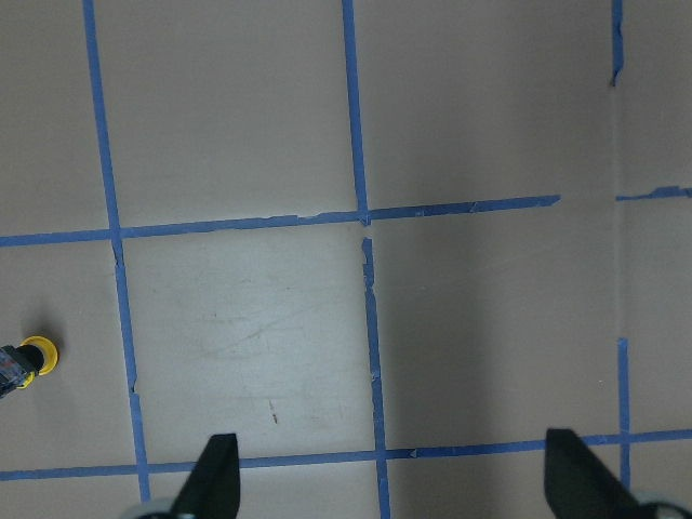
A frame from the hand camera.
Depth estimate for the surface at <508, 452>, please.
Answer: 501mm
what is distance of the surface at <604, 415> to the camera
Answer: 495mm
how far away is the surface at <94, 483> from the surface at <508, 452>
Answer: 423mm
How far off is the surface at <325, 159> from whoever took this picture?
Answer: 472mm
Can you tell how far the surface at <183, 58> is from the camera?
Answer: 464mm
